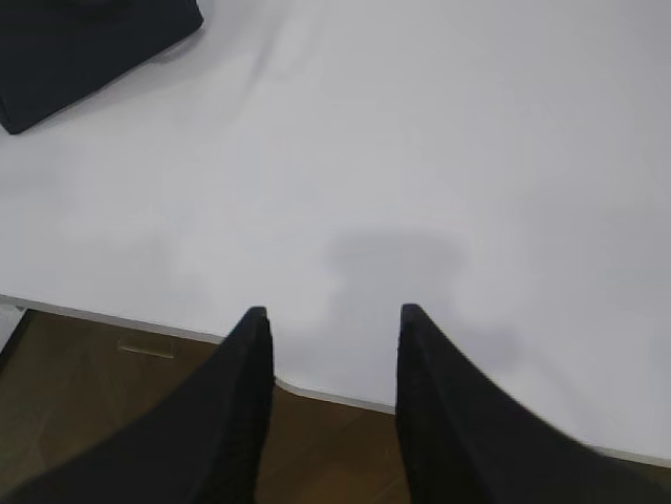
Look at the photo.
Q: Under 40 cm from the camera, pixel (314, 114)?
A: nope
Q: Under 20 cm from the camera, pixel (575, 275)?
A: nope
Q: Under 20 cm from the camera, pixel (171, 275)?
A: nope
